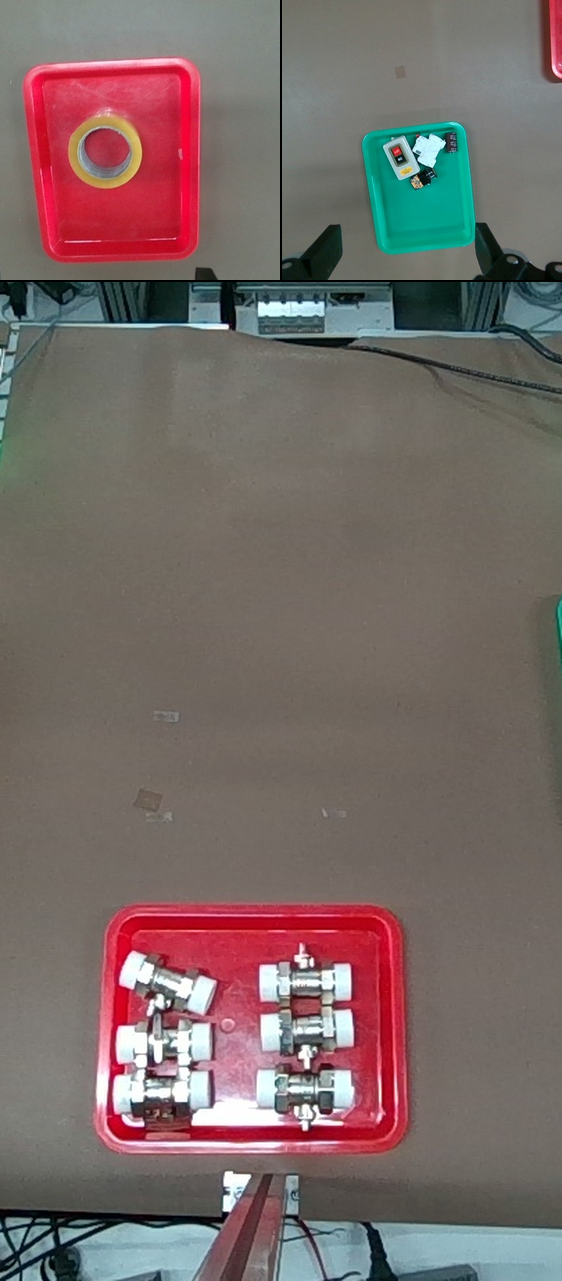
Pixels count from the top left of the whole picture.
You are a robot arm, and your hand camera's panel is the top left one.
1. How far to go forward till I'm level with the tray at pixel column 103, row 217?
41.2 centimetres.
